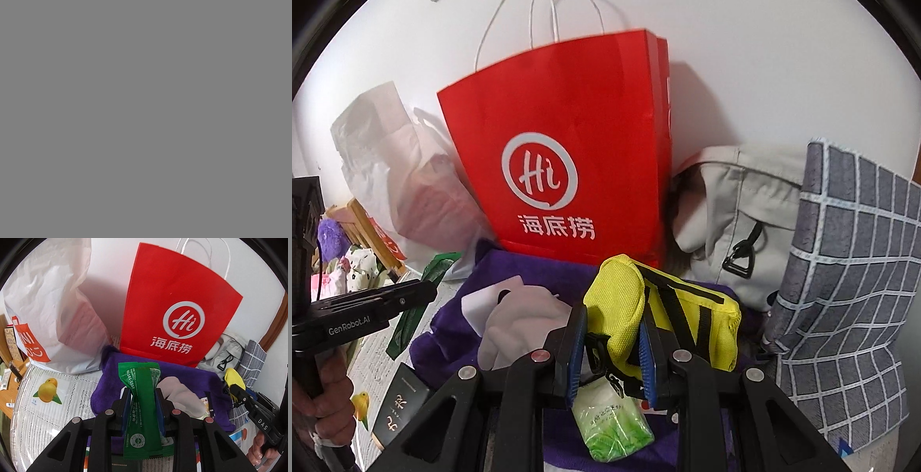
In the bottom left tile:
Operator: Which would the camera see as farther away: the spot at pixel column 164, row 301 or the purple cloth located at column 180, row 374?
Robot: The purple cloth located at column 180, row 374
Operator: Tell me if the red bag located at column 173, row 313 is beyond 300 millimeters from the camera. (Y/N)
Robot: N
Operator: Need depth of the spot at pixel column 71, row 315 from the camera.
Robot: 11.8 centimeters
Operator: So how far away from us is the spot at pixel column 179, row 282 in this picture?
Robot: 13.3 centimeters
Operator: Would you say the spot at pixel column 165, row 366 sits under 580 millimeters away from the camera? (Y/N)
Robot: Y
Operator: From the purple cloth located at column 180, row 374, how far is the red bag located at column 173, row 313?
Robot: 16.9 centimeters
